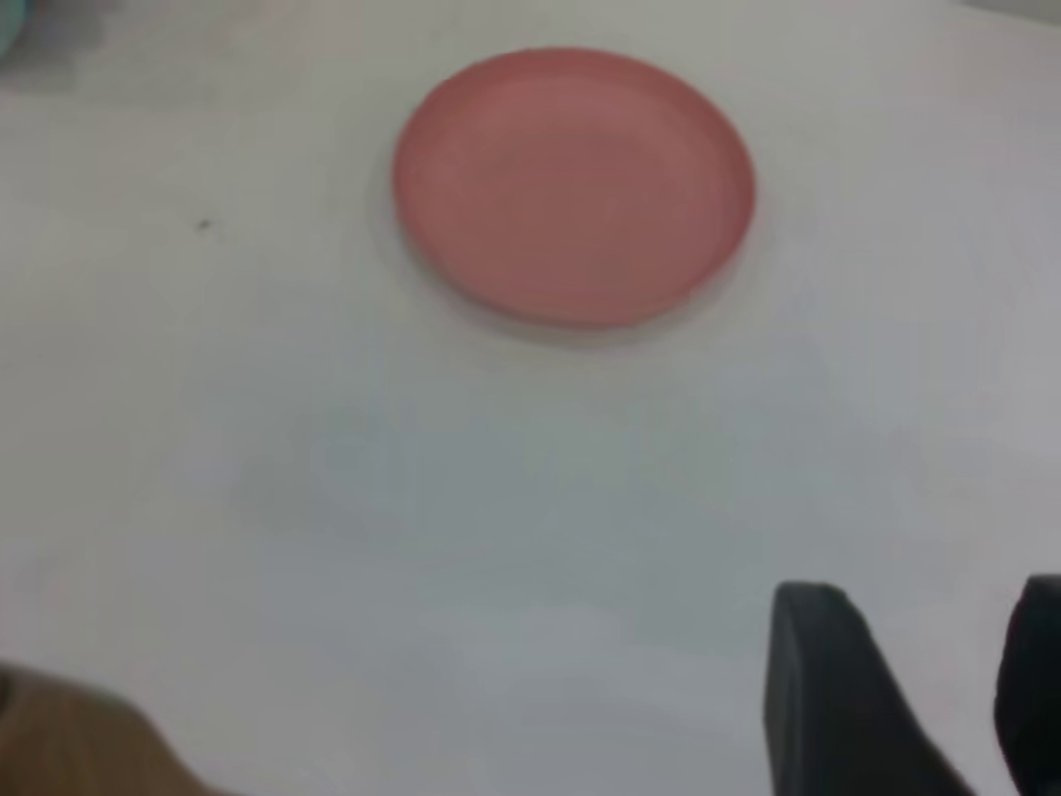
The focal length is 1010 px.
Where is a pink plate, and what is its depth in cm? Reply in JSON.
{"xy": [572, 186], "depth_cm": 57.7}
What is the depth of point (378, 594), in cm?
44.7
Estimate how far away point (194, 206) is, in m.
0.557
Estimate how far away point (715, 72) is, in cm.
63.7
